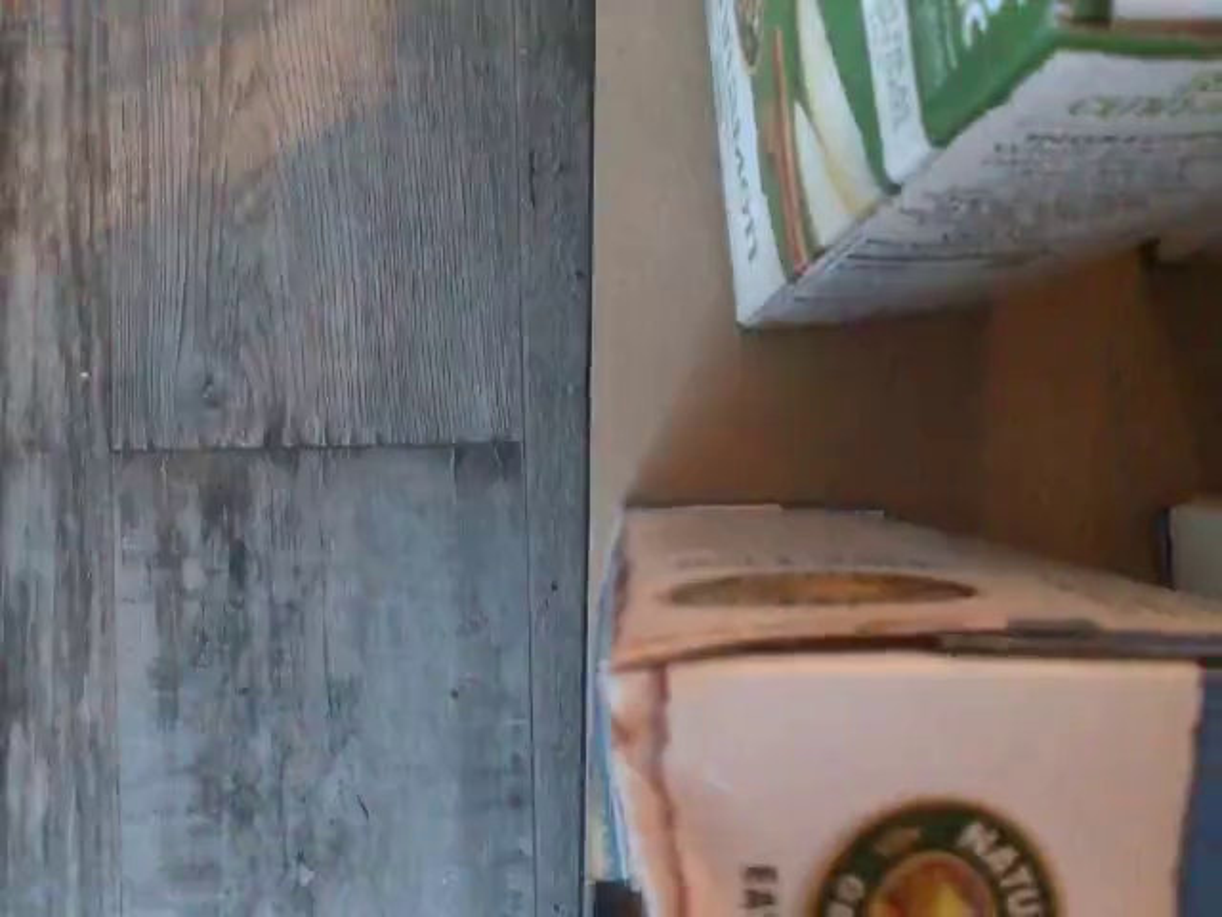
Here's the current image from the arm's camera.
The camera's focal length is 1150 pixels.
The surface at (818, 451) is 0.0 centimetres above the shelf.
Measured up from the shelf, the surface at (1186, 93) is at 19.0 centimetres.
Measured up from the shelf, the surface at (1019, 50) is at 19.6 centimetres.
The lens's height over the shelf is 29.2 centimetres.
